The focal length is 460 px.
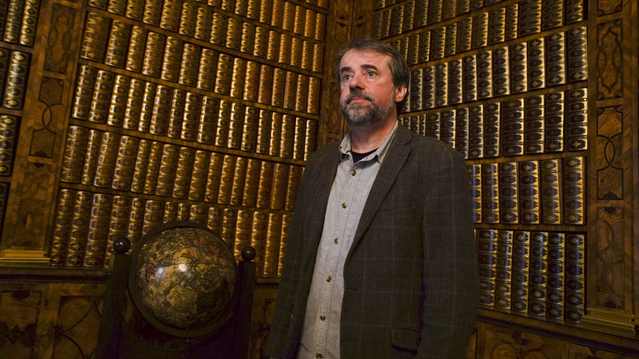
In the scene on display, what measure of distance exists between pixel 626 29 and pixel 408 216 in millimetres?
2111

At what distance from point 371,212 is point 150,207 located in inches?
89.4

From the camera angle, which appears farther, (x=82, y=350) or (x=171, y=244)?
(x=82, y=350)

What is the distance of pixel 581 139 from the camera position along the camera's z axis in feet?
8.70

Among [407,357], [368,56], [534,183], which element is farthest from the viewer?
[534,183]

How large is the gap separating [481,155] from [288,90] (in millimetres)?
1649

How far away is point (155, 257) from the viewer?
2.36 metres

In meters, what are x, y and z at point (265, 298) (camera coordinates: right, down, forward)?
(-0.40, 0.90, 3.44)

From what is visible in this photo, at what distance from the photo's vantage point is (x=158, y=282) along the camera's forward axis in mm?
2297

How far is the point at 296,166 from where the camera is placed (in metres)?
3.80

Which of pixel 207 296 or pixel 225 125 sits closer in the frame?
pixel 207 296

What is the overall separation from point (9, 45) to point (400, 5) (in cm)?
289

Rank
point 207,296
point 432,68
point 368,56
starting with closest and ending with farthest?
point 368,56 < point 207,296 < point 432,68

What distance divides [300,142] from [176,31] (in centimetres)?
128

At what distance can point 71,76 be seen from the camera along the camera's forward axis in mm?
3051

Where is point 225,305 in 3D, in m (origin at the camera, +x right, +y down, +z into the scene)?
(-0.52, 0.70, 2.53)

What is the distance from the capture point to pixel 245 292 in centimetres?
266

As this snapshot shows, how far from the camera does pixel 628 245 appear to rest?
2.40m

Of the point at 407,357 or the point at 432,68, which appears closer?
the point at 407,357

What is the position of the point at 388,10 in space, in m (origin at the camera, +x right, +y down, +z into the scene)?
(0.60, -1.47, 3.98)

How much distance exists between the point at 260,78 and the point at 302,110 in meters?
0.44

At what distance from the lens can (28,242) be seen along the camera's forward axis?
283 cm

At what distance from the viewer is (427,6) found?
3656 millimetres
